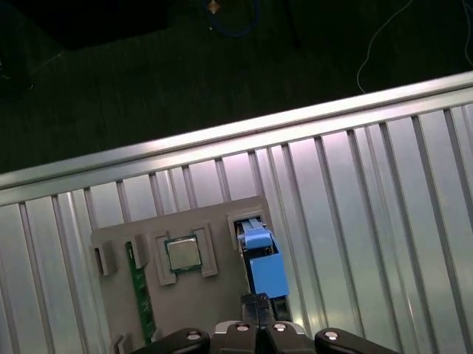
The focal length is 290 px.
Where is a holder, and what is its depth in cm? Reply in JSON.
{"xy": [211, 310], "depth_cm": 33.0}
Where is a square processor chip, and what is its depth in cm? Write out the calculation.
Pixel: (183, 253)
Edges: (180, 237), (187, 270)
Apparent size = √((187 - 180)² + (270 - 237)²) = 34 px
True size ≈ 3.7 cm
Depth = focal length × true size / apparent size = 290 × 3.7 / 34 = 31.6 cm
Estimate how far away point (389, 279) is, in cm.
33.8
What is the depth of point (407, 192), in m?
0.340
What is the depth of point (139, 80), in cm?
114.8
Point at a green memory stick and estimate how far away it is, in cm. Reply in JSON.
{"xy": [140, 294], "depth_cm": 31.3}
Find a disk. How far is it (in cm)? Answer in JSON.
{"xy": [263, 264], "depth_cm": 18.8}
